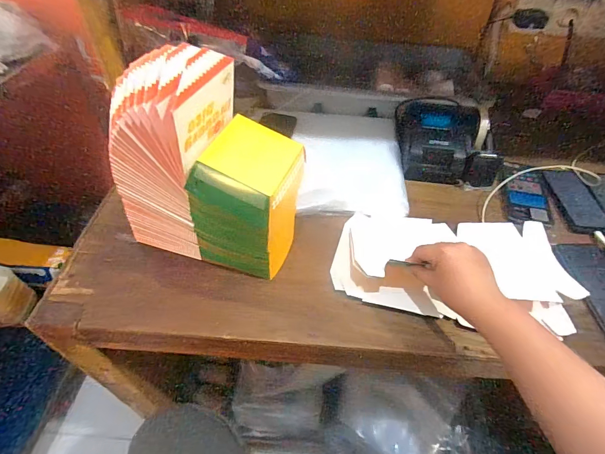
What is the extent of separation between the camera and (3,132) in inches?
32.86

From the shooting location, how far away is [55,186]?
39.81 inches

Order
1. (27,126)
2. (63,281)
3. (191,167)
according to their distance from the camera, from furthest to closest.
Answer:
(27,126), (63,281), (191,167)

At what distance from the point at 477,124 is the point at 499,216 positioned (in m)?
0.181

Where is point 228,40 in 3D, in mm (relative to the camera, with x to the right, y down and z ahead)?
(-133, -344, 654)

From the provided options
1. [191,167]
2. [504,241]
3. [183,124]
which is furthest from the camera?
[504,241]

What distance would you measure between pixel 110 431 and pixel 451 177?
3.746ft

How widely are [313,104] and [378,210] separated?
12.61 inches

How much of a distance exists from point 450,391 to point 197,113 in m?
0.794

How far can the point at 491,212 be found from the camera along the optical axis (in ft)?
1.997

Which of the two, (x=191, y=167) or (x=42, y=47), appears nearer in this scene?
(x=191, y=167)

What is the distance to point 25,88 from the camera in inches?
32.78

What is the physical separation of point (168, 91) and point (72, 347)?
0.405 m

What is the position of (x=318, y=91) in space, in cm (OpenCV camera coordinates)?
(3.8, -29.8, 76.9)

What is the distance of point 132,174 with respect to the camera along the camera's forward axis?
438 mm

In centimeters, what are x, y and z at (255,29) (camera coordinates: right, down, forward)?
(-8.5, -37.1, 66.3)

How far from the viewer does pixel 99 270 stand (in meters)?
0.522

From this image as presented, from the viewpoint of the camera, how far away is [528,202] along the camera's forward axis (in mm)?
611

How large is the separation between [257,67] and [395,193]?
34.0 centimetres

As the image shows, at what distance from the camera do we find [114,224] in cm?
54.0

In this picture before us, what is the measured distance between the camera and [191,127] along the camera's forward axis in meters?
0.368

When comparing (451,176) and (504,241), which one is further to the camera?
(451,176)

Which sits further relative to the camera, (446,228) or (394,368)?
(394,368)
